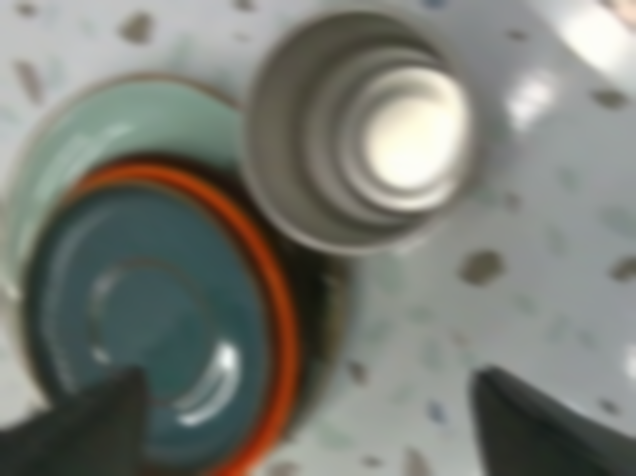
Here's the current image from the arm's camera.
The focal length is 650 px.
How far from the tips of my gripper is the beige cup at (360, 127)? Approximately 16.9 centimetres.
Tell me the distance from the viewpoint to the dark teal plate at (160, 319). Approximately 29.5 centimetres.
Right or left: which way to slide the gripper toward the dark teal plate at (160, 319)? Left.
